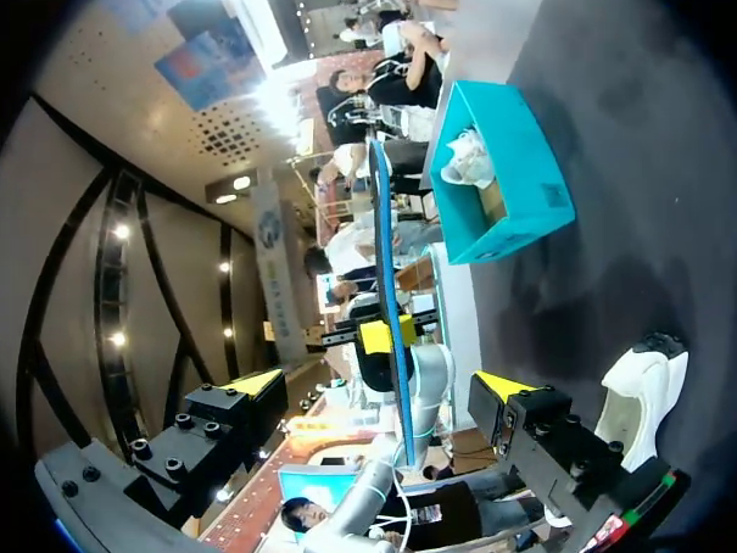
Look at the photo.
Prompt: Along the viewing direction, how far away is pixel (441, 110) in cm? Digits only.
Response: 92.0

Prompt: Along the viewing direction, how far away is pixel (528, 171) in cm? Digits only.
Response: 31.7

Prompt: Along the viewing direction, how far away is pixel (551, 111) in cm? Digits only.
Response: 28.4

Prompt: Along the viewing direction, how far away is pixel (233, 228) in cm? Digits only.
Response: 643.9

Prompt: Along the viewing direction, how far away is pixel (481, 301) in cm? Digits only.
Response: 81.1

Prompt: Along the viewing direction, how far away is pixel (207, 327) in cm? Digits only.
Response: 504.9

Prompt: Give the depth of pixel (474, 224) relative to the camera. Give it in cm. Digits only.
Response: 67.9

